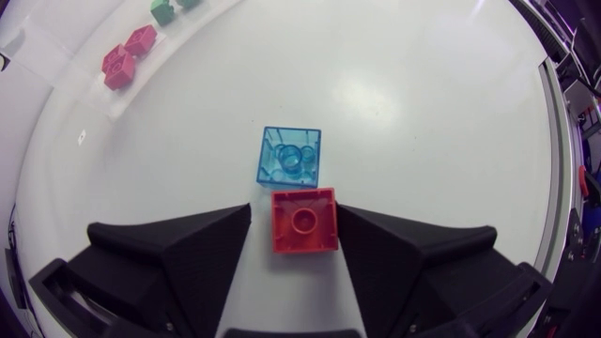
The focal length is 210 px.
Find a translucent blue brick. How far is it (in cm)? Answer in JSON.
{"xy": [288, 160], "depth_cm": 11.5}
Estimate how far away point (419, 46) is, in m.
0.158
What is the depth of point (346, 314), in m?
0.099
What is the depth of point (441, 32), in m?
0.165
